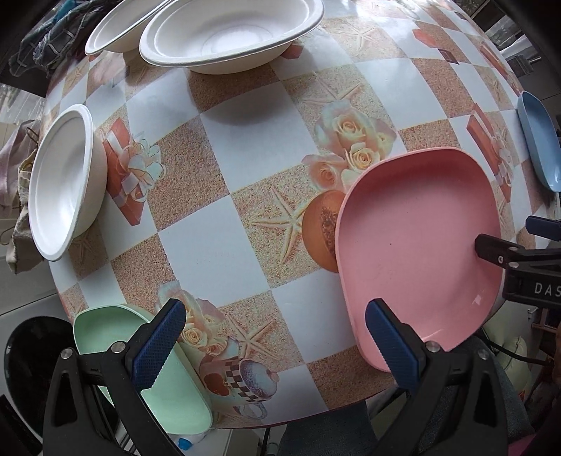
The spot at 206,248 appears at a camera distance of 14.1 centimetres.
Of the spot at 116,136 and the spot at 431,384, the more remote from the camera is the spot at 116,136.
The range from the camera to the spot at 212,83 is 13.0 centimetres.
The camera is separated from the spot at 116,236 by 14.7 centimetres.
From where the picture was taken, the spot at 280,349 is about 14.4 centimetres away.
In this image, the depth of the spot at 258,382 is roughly 14.8 centimetres.
